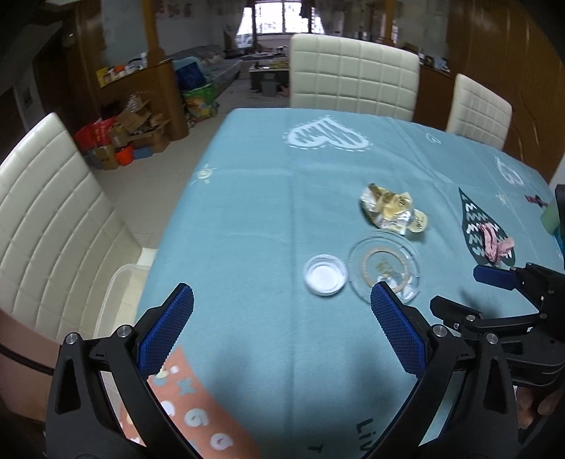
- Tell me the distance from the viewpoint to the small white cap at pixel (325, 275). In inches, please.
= 8.1
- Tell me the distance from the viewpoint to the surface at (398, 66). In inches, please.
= 17.3
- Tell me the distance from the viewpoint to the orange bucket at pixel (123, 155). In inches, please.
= 65.8
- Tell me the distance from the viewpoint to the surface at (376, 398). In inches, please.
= 5.1
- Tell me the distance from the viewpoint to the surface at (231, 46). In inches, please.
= 157.7
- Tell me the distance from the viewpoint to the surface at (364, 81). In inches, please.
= 19.5
